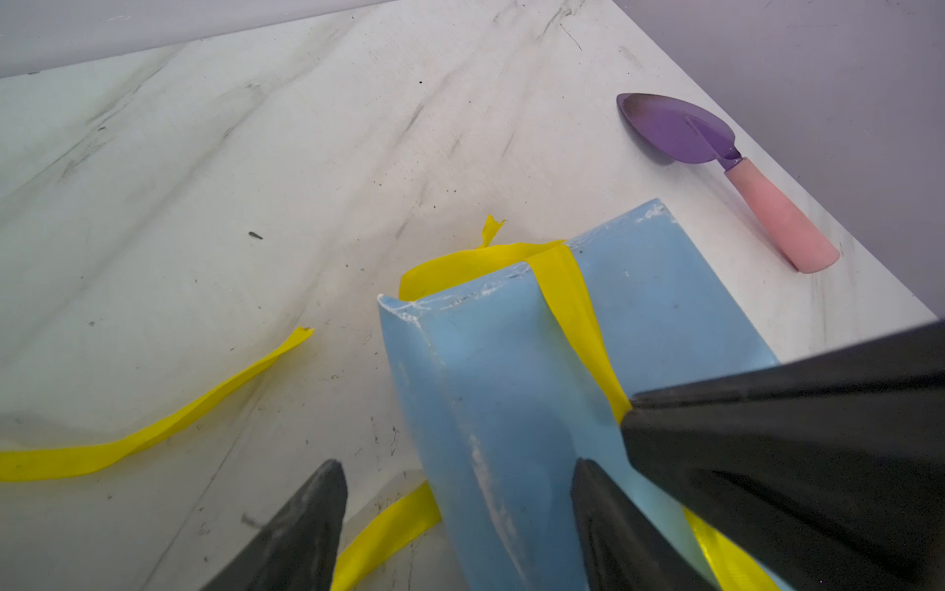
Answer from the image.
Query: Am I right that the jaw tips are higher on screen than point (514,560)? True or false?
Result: true
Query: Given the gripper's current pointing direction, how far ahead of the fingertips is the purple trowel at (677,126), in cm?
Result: 24 cm
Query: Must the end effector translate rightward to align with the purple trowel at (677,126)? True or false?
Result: true
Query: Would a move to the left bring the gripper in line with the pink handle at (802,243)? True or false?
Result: false
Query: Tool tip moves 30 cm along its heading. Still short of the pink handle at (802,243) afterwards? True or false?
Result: false
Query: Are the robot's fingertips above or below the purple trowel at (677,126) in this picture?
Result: below
